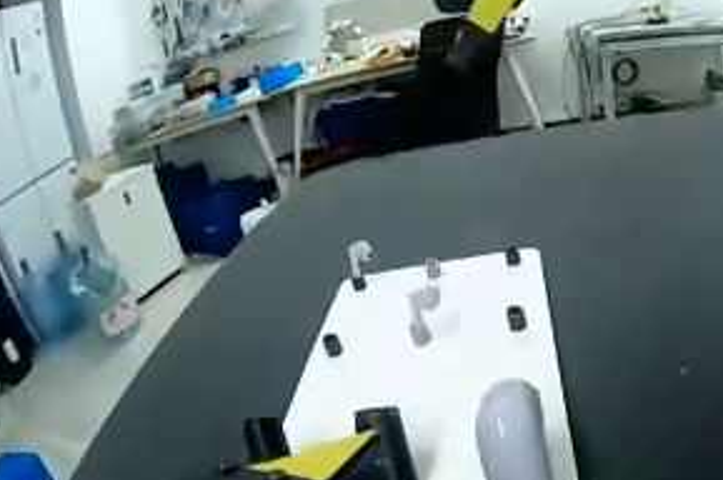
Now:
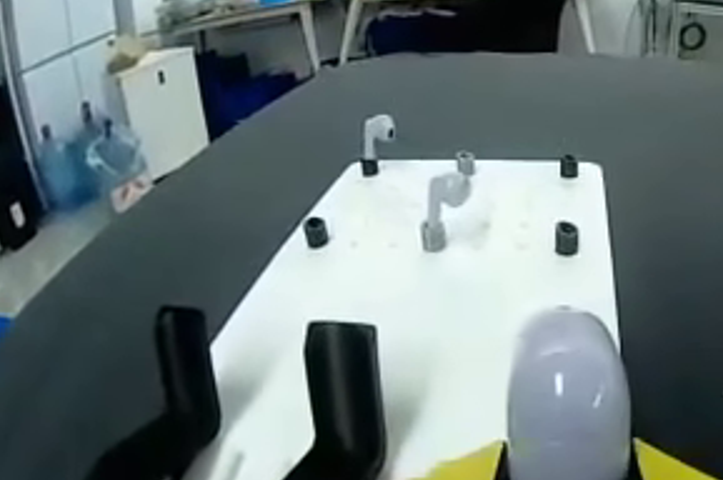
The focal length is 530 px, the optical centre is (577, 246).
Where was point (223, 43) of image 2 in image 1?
[179, 154]
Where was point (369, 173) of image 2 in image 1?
[359, 288]
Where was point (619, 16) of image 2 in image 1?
[552, 64]
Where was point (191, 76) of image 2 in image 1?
[155, 192]
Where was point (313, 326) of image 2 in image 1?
[358, 414]
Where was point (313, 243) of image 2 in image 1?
[332, 354]
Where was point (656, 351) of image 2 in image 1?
[593, 390]
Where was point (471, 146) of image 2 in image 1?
[434, 251]
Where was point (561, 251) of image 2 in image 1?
[514, 328]
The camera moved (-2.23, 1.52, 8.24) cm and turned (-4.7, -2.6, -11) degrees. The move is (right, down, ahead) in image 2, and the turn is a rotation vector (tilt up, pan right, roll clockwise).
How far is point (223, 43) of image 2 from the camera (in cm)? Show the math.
Match in image 1: (179, 154)
Lens distortion: too large to triangulate
Estimated depth ≈ 266.3 cm
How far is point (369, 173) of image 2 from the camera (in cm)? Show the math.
Match in image 1: (359, 288)
Lens distortion: too large to triangulate
Estimated depth ≈ 29.8 cm
